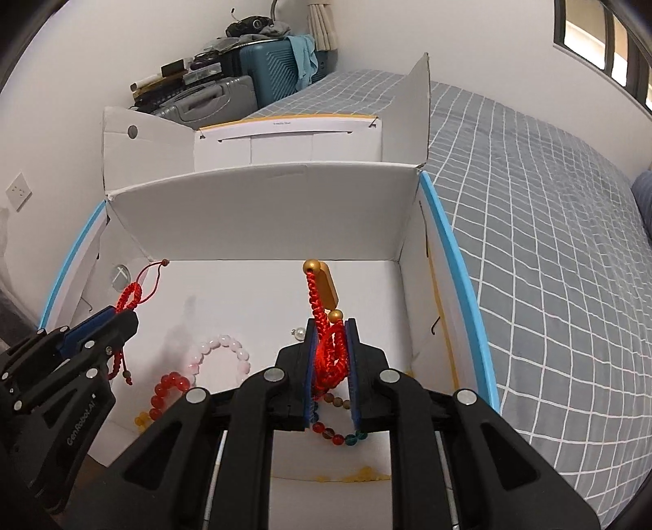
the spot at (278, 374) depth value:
0.071 m
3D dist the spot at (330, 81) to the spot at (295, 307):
1.008 m
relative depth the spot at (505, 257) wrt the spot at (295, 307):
0.038 m
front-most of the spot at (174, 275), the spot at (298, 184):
The spot at (298, 184)
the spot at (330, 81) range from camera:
0.844 m
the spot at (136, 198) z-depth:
0.200 m
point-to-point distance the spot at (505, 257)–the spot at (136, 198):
0.454 m
